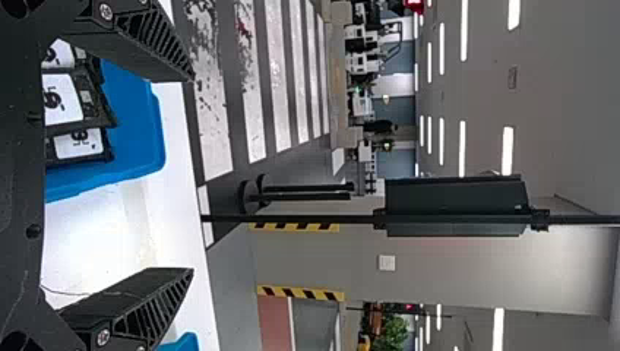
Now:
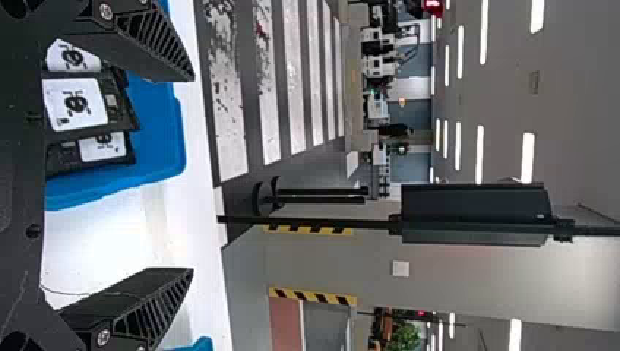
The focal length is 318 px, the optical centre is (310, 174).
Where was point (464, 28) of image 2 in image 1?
[445, 25]
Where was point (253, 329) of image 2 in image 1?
[242, 328]
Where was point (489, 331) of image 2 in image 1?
[473, 320]
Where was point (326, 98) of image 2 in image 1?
[311, 96]
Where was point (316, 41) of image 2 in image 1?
[299, 39]
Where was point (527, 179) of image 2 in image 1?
[507, 171]
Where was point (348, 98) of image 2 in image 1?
[333, 96]
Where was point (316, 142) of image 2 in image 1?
[302, 140]
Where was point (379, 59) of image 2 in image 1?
[363, 56]
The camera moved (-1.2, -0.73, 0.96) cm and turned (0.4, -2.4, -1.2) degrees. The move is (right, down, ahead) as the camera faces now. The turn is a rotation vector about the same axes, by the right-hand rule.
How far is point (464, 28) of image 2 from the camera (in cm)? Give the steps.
Match in image 1: (445, 25)
Lens distortion: small
Without the rotation = (445, 25) rotated by (-0.4, 2.4, 1.2) degrees = (464, 28)
Disparity in x = 464 - 464 = 0 px, too small to triangulate
Depth by eye ~ 729.3 cm
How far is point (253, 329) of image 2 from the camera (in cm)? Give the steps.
Match in image 1: (242, 328)
Lens distortion: small
Without the rotation = (242, 328) rotated by (-0.4, 2.4, 1.2) degrees = (252, 328)
Disparity in x = 252 - 253 = -1 px, too small to triangulate
Depth by eye ~ 258.9 cm
